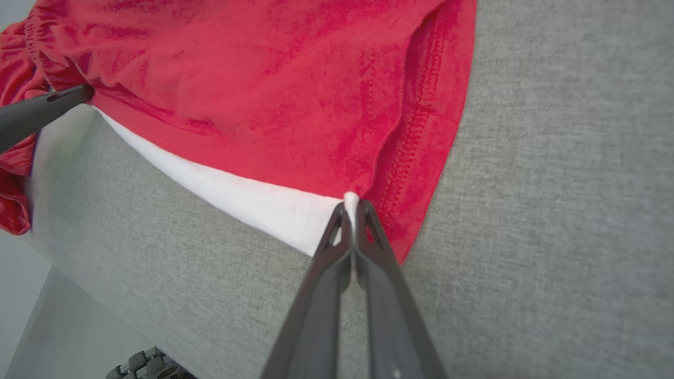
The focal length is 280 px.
The actual distance between point <547, 179> and point <164, 200> is close to 20 centimetres.
From the lens, point <371, 186> is about 11 centimetres away.
Point <547, 179> is at a depth of 9 centimetres.
